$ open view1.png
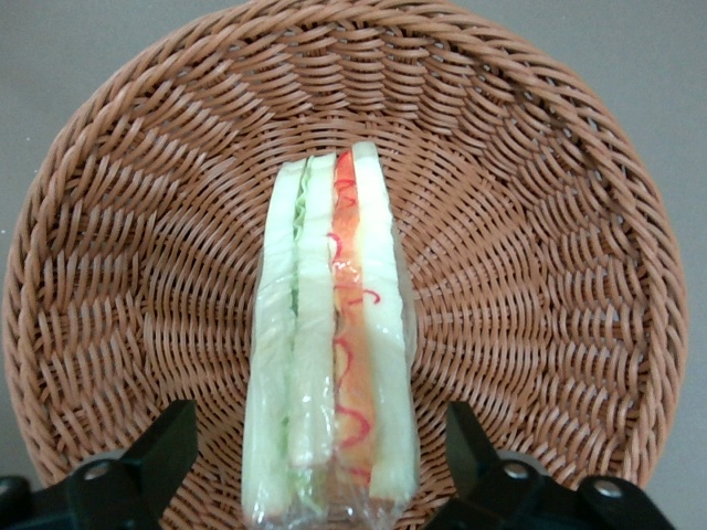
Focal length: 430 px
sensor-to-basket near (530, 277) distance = 221 millimeters
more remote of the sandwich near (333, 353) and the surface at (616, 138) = The surface at (616, 138)
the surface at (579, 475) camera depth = 199 millimeters
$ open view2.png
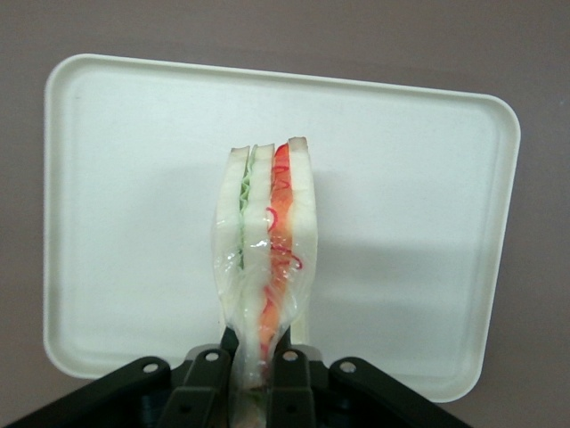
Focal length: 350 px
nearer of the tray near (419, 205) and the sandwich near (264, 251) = The sandwich
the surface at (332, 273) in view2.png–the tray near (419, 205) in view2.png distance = 94 millimeters
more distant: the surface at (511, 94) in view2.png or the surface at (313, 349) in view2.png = The surface at (511, 94) in view2.png
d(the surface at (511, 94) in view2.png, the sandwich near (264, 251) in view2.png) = 270 millimeters
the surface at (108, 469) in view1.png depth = 106 millimeters
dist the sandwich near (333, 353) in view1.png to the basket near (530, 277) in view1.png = 137 millimeters
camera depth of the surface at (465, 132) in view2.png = 288 millimeters
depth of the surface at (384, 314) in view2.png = 305 millimeters
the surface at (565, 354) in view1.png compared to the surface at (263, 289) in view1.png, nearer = The surface at (263, 289) in view1.png
